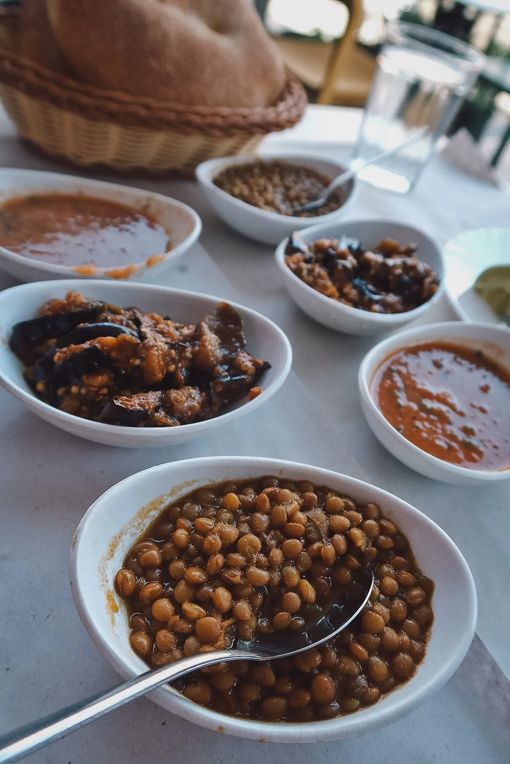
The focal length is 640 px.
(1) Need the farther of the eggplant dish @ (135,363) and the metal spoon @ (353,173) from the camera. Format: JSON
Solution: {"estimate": "metal spoon"}
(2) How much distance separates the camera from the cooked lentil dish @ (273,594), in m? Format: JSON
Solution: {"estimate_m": 0.230}
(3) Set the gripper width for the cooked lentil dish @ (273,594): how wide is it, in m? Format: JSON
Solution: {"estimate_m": 0.086}
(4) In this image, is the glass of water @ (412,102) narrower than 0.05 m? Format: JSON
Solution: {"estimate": false}
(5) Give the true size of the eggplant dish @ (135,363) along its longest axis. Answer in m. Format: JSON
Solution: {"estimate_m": 0.107}
